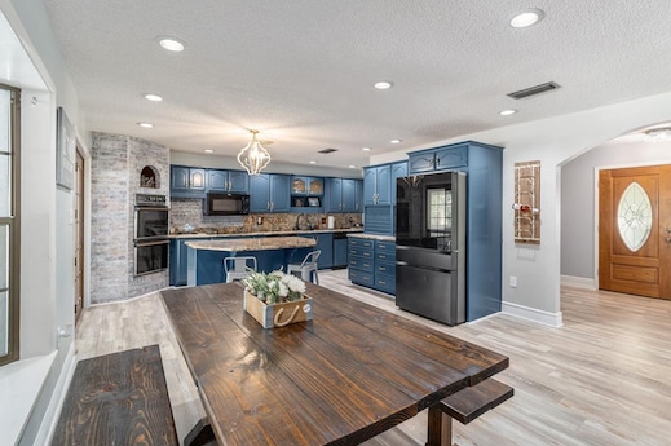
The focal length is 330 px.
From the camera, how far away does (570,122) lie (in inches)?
137

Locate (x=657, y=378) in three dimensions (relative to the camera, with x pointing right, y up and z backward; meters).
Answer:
(2.62, -1.26, -2.55)

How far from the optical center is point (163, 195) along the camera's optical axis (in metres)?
5.87

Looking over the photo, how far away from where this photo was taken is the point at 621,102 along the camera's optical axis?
305 centimetres

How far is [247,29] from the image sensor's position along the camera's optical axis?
2.03 m

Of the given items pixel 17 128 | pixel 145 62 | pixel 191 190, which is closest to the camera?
pixel 17 128

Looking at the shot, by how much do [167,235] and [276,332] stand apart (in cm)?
505

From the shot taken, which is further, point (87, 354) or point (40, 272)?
point (87, 354)

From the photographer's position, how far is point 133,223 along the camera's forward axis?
526 centimetres

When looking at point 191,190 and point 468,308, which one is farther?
point 191,190

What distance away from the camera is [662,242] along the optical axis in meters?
4.75

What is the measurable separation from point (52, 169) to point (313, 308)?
5.65ft

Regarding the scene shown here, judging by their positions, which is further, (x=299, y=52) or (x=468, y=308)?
(x=468, y=308)

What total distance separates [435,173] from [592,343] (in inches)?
96.3

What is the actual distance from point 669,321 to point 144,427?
216 inches

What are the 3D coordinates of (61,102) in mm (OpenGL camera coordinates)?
(-1918, 855, -2495)

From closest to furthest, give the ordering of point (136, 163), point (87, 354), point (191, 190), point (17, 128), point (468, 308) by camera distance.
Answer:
1. point (17, 128)
2. point (87, 354)
3. point (468, 308)
4. point (136, 163)
5. point (191, 190)

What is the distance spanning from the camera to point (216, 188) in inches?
274

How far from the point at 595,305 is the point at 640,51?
388cm

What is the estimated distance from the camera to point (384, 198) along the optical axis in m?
5.85

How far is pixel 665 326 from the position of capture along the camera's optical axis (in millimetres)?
3679

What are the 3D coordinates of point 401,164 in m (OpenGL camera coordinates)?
(1.13, 0.99, -5.51)

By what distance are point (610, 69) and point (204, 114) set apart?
388cm
